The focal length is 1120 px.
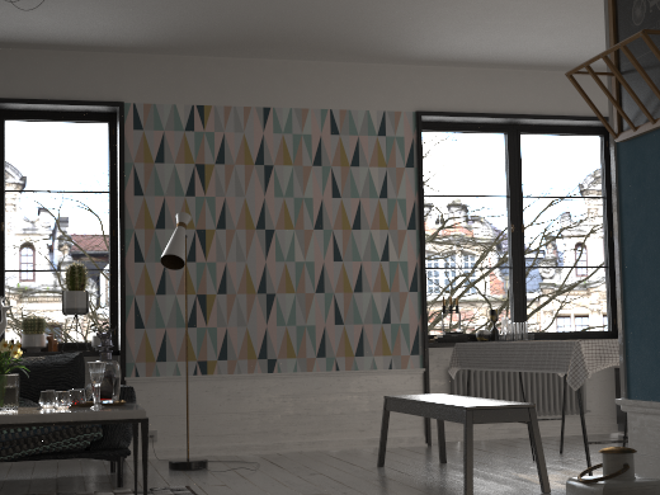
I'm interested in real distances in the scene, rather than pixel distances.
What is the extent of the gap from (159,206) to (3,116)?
1326 mm

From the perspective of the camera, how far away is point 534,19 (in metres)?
7.73

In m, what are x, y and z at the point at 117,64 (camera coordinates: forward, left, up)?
(8.39, 1.58, 1.36)

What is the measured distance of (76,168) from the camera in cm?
3876

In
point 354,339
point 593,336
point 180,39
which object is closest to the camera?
point 180,39

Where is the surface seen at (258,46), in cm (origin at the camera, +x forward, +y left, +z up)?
(829, 53, 148)

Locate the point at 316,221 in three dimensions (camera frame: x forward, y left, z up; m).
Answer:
(8.64, 0.10, 0.20)

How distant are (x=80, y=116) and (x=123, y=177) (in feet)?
2.03

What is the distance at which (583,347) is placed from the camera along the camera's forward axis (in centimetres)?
580

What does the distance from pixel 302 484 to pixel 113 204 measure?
3030mm

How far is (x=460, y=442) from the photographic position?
8.89 m

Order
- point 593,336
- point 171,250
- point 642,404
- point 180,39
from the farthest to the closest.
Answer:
point 593,336 > point 180,39 > point 171,250 > point 642,404

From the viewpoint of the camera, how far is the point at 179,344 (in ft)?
27.3

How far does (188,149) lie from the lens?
846 cm

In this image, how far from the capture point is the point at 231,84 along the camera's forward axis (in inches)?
338

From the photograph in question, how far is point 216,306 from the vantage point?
8.40 m

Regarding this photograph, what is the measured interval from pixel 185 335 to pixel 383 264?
1886 millimetres

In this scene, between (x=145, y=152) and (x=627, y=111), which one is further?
(x=145, y=152)

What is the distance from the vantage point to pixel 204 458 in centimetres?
751

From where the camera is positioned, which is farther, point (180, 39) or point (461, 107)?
point (461, 107)

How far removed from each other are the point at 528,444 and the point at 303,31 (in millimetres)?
3513

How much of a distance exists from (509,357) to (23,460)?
113 inches

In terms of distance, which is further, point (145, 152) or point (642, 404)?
point (145, 152)
